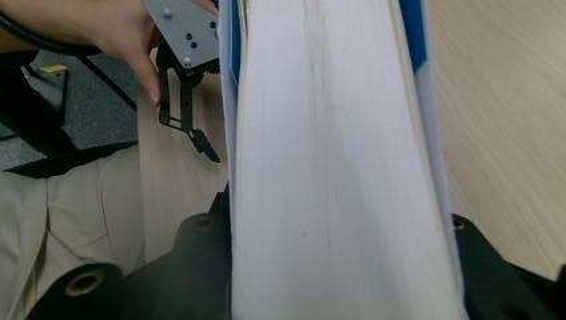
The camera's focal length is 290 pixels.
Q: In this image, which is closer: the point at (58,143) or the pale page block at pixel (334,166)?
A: the pale page block at pixel (334,166)
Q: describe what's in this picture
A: A thick book with white and blue covers sits between black gripper fingers above a light wooden table, while a person's hand is next to a metal and black mechanical claw at the upper left.
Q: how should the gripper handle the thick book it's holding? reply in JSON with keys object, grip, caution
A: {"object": "thick book", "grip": "squeeze firmly across both covers", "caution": "keep it closed and level so the pages don't fan open or slip"}
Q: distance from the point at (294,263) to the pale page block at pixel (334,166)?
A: 23mm
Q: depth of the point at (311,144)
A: 68mm
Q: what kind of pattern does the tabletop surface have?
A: light wood grain
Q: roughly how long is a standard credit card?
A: A standard credit card is about 8.6 cm long.
